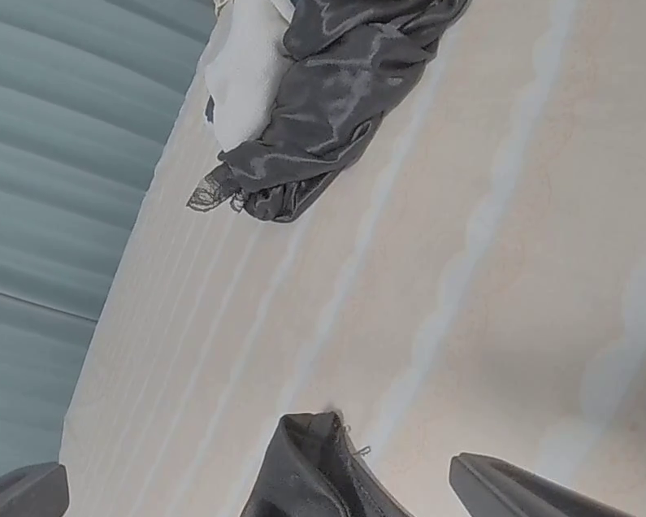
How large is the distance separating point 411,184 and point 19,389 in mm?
1985

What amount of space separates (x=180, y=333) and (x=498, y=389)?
404mm

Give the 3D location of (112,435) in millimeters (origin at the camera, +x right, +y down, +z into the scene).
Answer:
(-346, 302, 619)

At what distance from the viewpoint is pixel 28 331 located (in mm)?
1457

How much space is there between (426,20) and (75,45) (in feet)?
4.825

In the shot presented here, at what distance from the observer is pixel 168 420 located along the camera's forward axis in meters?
0.421

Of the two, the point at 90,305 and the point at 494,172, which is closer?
the point at 494,172

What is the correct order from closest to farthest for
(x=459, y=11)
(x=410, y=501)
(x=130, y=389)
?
1. (x=410, y=501)
2. (x=459, y=11)
3. (x=130, y=389)

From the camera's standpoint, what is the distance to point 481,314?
0.558ft

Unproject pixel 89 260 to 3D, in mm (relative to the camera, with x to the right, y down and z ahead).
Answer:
(-914, 9, 1496)

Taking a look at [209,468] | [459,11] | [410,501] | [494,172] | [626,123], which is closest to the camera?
[626,123]

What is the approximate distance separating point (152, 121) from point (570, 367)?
1.570 metres

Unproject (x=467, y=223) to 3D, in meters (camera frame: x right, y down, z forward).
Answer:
(0.066, -0.015, 0.191)

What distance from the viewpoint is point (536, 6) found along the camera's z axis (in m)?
0.186

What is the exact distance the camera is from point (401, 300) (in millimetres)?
210

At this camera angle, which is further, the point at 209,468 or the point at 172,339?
the point at 172,339

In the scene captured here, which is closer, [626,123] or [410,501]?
[626,123]

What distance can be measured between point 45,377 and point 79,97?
120.3 centimetres

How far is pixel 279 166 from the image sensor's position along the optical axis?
0.302 metres

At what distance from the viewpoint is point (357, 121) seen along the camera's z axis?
26.8 centimetres

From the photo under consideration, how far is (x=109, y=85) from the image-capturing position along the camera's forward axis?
1.315 metres

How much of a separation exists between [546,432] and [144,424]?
0.496 metres

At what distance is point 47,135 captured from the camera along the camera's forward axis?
127.1 centimetres
